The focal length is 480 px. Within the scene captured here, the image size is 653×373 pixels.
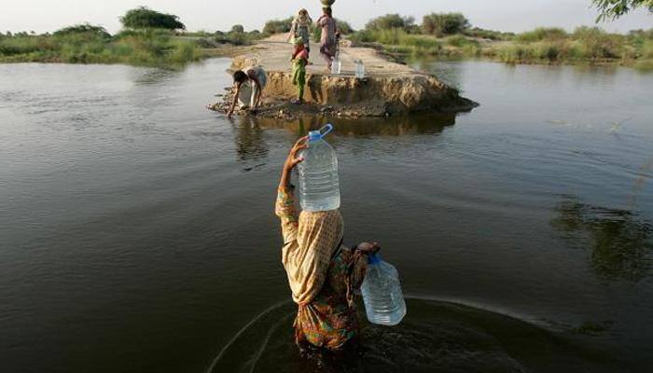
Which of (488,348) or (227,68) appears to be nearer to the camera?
(488,348)

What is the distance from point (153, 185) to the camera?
7.46m

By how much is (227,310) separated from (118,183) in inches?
162

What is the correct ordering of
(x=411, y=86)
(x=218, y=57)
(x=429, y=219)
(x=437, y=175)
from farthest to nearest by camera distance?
(x=218, y=57) > (x=411, y=86) > (x=437, y=175) > (x=429, y=219)

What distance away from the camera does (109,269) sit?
5.02 m

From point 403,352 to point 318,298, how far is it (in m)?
0.96

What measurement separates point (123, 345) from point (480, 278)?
344 cm

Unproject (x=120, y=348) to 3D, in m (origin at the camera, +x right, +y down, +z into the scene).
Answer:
(-1.66, 1.31, 3.88)

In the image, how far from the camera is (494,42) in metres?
49.0

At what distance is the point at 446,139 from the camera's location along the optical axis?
1082 centimetres

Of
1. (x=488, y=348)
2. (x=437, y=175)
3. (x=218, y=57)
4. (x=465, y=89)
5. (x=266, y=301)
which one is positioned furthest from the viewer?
(x=218, y=57)

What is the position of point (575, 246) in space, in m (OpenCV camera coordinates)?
(2.96, 0.72, 5.73)

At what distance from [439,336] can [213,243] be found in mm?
2873

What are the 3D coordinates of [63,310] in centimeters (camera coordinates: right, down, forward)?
(-237, 112, 434)

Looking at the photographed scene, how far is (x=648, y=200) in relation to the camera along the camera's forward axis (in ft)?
23.6

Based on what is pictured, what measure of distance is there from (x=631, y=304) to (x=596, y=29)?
4279 cm

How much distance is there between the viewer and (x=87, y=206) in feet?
21.7

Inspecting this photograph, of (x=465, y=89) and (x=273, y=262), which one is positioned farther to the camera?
(x=465, y=89)

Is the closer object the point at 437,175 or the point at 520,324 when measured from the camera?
the point at 520,324

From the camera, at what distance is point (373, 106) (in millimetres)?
13172

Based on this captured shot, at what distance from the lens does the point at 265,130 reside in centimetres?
1130

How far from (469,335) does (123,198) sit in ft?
16.9

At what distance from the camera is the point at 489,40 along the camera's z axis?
5119cm
